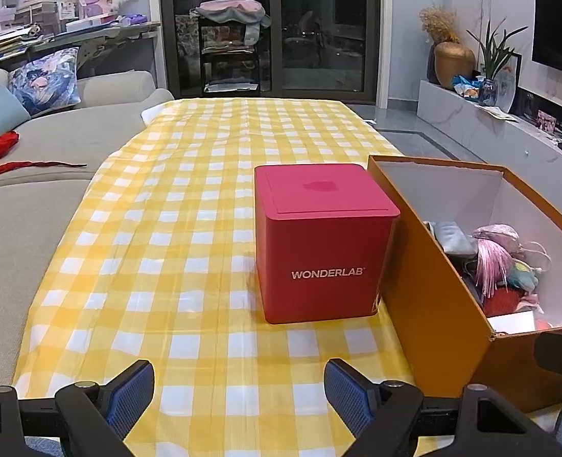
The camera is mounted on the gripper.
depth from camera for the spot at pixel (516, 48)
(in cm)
It's roughly 177.3 centimetres from the lens.
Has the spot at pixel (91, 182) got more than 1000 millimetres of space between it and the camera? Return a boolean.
False
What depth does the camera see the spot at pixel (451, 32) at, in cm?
Roughly 227.5 centimetres.
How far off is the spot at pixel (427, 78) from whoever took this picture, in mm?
About 2624 millimetres from the camera.
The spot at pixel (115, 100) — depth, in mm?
About 1320 millimetres.
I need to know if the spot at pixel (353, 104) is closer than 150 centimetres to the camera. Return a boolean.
False
